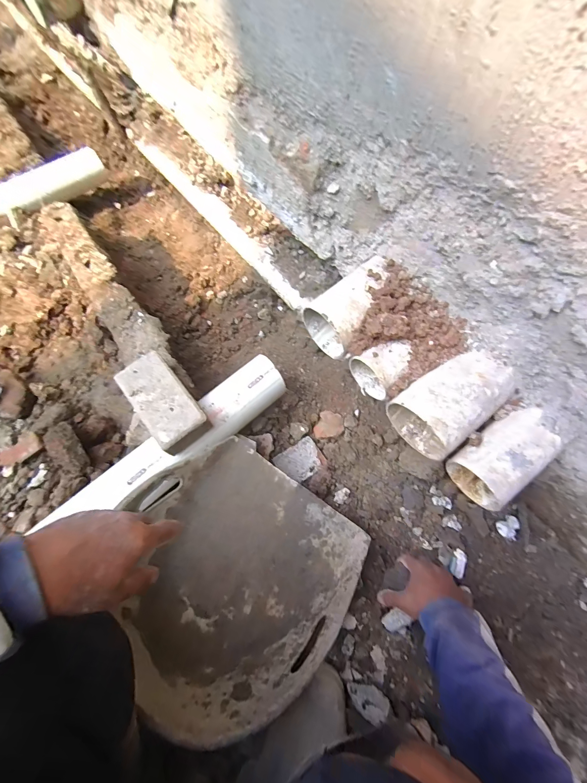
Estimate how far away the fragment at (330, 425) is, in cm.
82.2
